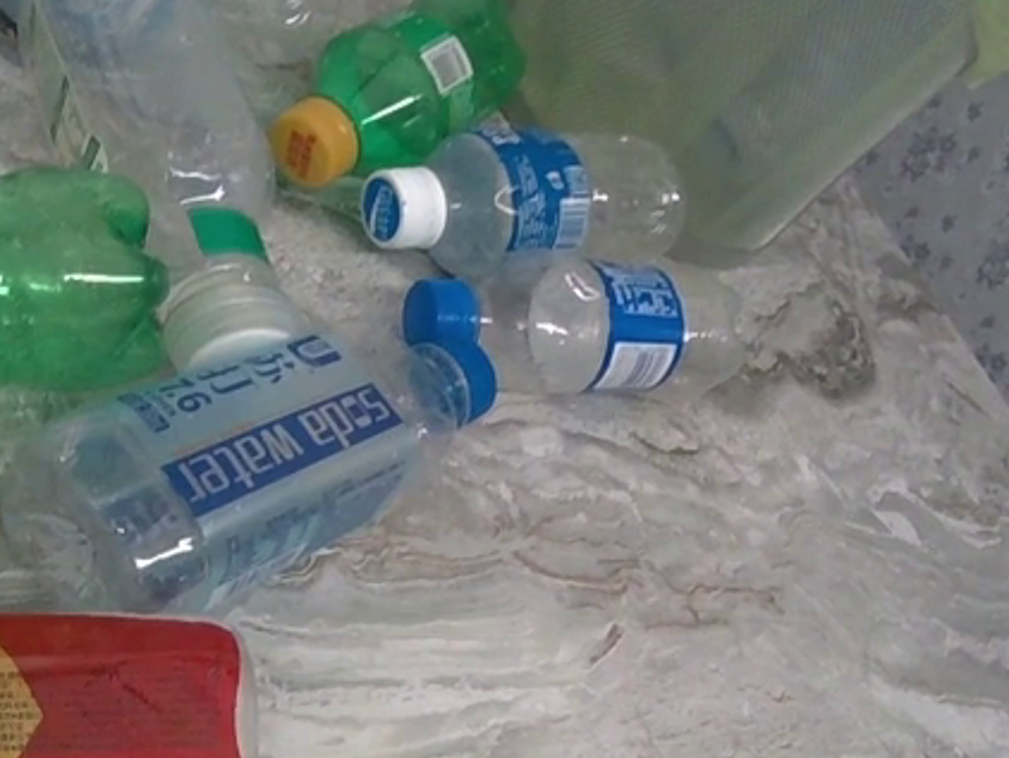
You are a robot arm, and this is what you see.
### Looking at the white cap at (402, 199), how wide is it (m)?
About 0.03 metres

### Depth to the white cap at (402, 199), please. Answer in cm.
About 36 centimetres

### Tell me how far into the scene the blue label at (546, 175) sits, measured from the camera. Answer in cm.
About 39 centimetres

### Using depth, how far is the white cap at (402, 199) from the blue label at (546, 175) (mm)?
About 64 millimetres

